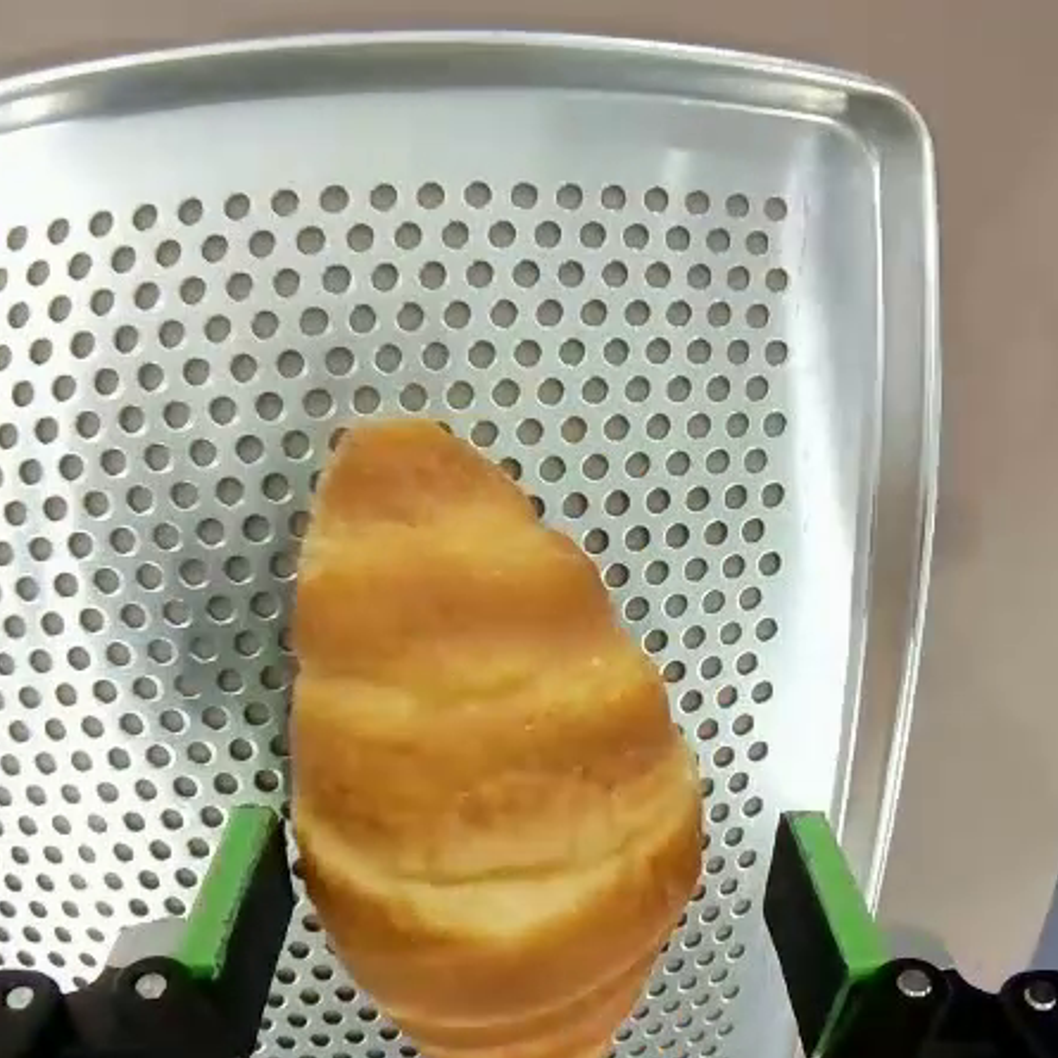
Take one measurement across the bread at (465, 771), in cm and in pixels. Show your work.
True size ≈ 6.4 cm
Edges: (293, 771), (695, 771)
Size in the image = 695 − 293 = 402 px
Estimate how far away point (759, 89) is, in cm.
13.6
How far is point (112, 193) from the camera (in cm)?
12.4
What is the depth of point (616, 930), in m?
0.124
